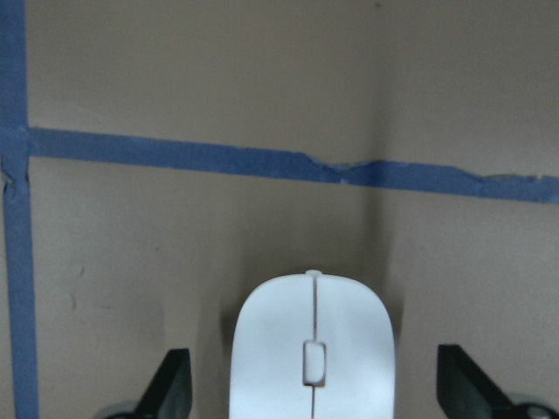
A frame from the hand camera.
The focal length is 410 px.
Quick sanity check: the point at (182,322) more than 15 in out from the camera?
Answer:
Nope
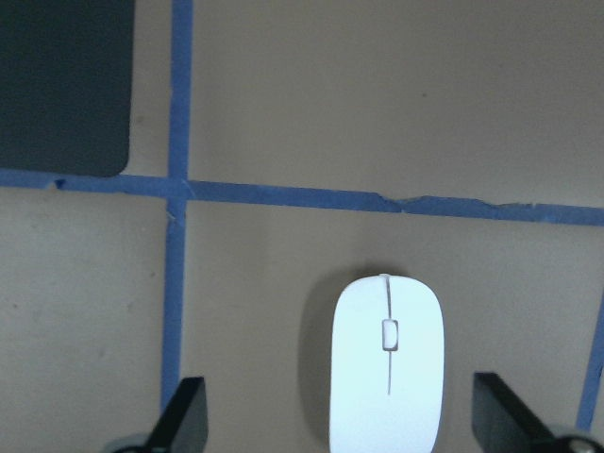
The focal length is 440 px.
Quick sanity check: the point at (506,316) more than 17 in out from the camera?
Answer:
Nope
